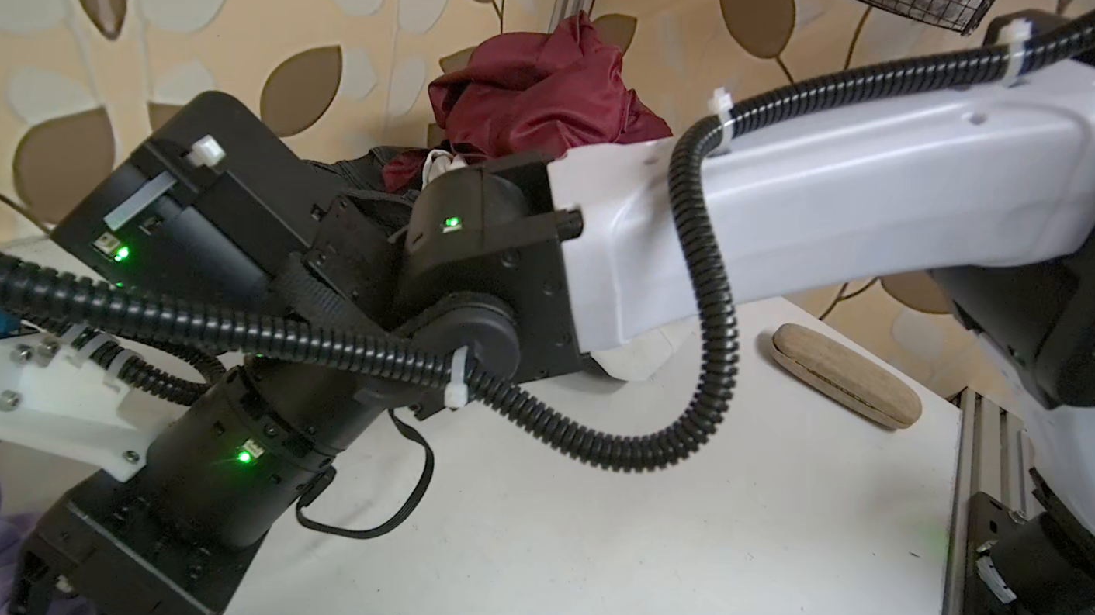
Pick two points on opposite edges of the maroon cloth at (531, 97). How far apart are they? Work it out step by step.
Actual size: about 18.4 cm
Endpoints: (436, 121), (621, 75)
Size in the image = sqrt((621 - 436)^2 + (121 - 75)^2) = 191 px
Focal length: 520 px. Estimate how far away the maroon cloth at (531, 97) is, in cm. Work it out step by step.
Distance = focal length * actual size / size in the image = 520 * 18.4 / 191 = 50.1 cm
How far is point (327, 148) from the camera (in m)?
0.613
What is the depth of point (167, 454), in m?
0.185
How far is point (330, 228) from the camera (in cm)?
17.2
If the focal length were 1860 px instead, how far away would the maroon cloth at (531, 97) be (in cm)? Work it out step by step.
Distance = focal length * actual size / size in the image = 1860 * 18.4 / 191 = 179.2 cm
